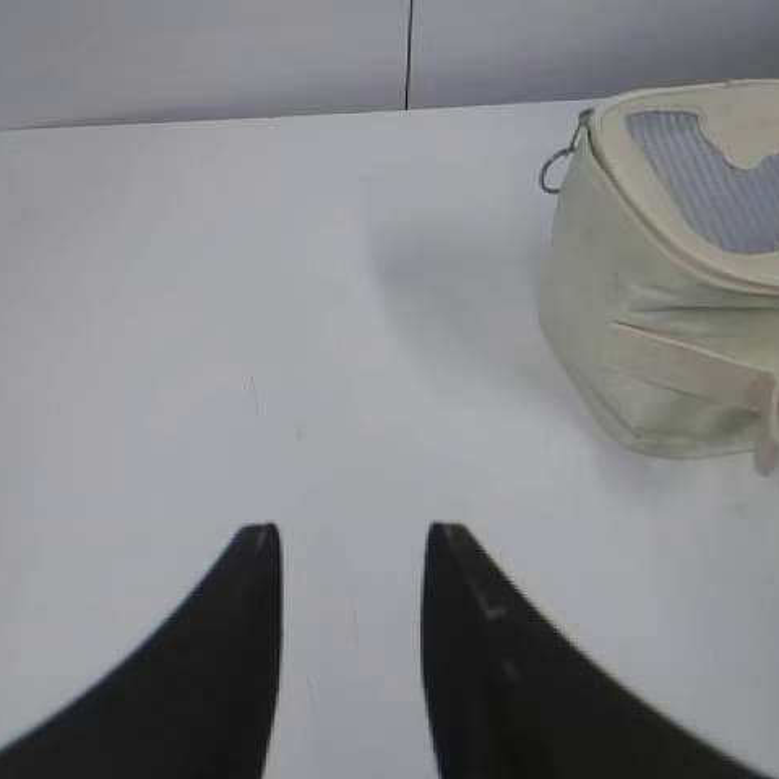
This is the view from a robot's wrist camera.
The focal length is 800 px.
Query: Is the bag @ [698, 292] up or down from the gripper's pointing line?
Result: down
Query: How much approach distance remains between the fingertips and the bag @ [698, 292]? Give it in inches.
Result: 9.8 inches
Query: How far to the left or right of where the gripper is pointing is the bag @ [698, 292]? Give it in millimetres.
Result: right: 160 millimetres
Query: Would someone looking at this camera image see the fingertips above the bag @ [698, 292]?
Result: no
